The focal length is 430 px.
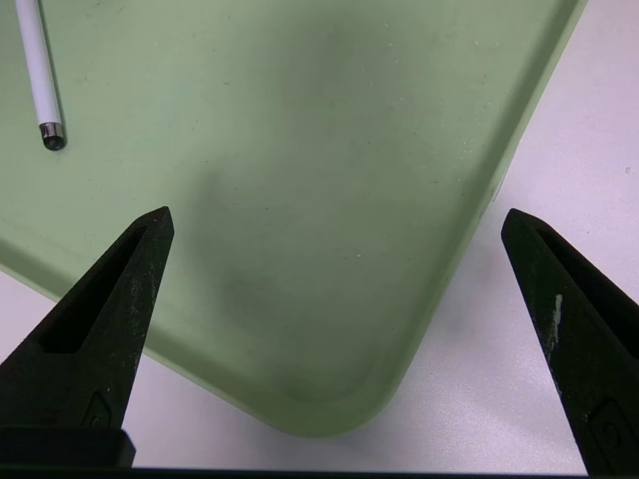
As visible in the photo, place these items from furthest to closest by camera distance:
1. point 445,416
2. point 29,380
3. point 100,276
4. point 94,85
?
point 94,85 → point 445,416 → point 100,276 → point 29,380

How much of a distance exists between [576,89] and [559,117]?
12mm

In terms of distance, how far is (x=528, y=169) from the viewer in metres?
0.163

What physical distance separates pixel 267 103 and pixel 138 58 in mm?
62

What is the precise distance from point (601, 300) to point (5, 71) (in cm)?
24.2

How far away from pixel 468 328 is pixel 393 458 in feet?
0.187

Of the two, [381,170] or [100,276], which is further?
[381,170]

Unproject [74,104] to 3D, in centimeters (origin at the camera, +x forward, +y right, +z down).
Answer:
(18.6, -10.9, -6.0)

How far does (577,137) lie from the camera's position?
16.2 centimetres

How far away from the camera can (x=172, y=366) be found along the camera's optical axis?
0.170m

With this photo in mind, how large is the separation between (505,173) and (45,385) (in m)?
0.157

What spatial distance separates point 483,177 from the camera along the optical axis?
0.163 metres

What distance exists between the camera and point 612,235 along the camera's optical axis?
15.9cm

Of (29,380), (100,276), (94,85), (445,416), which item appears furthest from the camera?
(94,85)

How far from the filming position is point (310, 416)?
0.167m

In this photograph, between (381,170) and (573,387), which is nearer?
(573,387)

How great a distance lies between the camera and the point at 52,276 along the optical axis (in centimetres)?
18.2

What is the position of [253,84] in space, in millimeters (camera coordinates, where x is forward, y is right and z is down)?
(176, -27, -64)

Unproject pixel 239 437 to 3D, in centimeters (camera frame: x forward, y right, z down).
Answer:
(17.2, -3.2, 8.0)

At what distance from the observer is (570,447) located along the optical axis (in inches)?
6.17

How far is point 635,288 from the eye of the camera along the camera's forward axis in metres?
0.157

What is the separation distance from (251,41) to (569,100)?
0.410 ft

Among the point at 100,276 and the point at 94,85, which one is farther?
the point at 94,85
